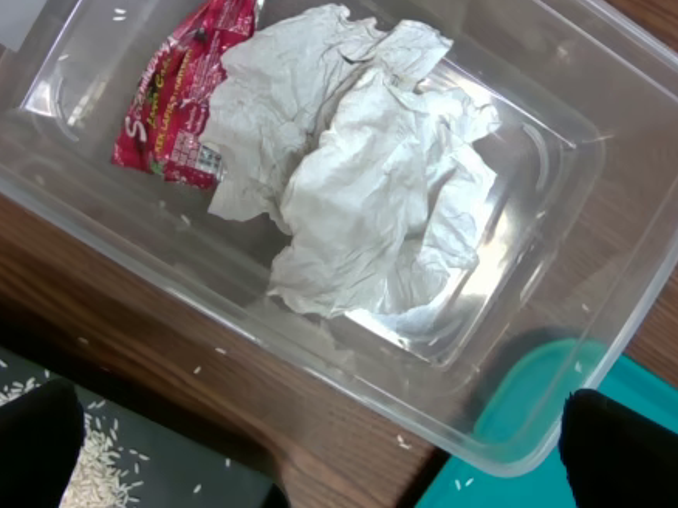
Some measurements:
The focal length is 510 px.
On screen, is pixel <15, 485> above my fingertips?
No.
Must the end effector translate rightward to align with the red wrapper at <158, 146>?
No.
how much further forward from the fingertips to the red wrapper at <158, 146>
Approximately 0.18 meters.
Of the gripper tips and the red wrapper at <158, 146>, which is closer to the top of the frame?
The red wrapper at <158, 146>.
